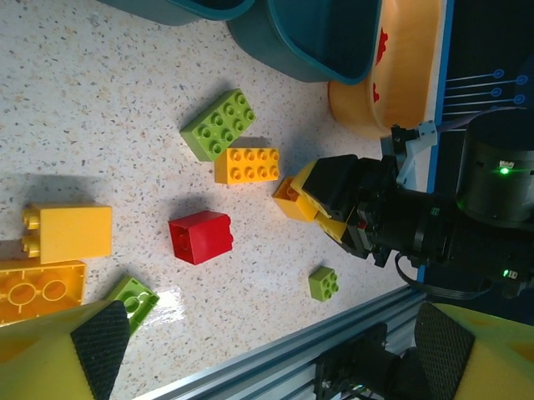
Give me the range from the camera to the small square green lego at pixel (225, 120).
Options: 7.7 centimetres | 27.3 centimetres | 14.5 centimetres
27.3 centimetres

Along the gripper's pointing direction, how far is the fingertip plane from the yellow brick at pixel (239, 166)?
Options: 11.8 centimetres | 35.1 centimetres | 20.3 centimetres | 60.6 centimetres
20.3 centimetres

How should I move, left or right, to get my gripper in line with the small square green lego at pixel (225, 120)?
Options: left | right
left

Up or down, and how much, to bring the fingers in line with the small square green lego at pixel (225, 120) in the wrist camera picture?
up 0.8 centimetres

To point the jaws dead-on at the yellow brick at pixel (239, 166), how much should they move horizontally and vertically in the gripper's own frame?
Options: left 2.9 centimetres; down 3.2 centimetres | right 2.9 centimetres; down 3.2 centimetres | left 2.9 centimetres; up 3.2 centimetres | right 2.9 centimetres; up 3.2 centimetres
left 2.9 centimetres; down 3.2 centimetres

